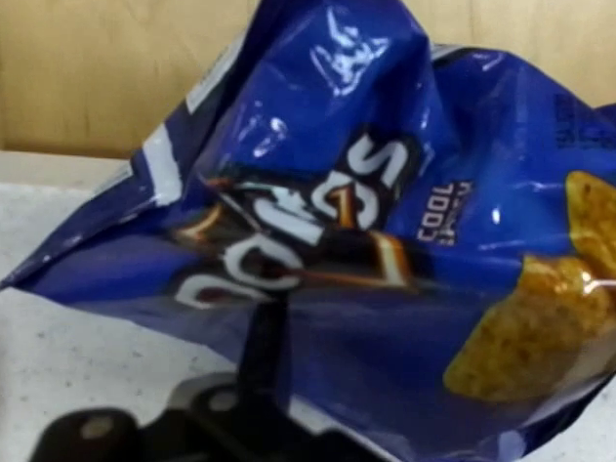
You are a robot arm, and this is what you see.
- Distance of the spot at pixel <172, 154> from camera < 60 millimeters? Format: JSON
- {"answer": false}
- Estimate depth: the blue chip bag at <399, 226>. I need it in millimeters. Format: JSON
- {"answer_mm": 132}
